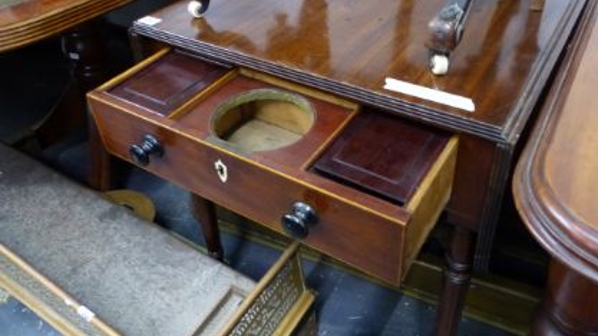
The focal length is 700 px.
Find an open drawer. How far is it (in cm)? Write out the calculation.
Position in the image: (284, 157)
Edge pixels: (95, 91), (439, 211)
Apparent size = sqrt((439 - 95)^2 + (211 - 91)^2) = 364 px
Actual size: about 48.2 cm
Depth = focal length * actual size / apparent size = 700 * 48.2 / 364 = 92.7 cm
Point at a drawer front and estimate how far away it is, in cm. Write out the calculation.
Position in the image: (261, 191)
Edge pixels: (92, 111), (402, 257)
Apparent size = sqrt((402 - 92)^2 + (257 - 111)^2) = 343 px
Actual size: about 44.1 cm
Depth = focal length * actual size / apparent size = 700 * 44.1 / 343 = 90.0 cm
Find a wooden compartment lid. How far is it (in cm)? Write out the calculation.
Position in the image: (382, 155)
Edge pixels: (313, 165), (443, 147)
Apparent size = sqrt((443 - 313)^2 + (165 - 147)^2) = 131 px
Actual size: about 16.9 cm
Depth = focal length * actual size / apparent size = 700 * 16.9 / 131 = 90.3 cm
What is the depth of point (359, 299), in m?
1.438
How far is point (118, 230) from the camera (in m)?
1.339
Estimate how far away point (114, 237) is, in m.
1.321
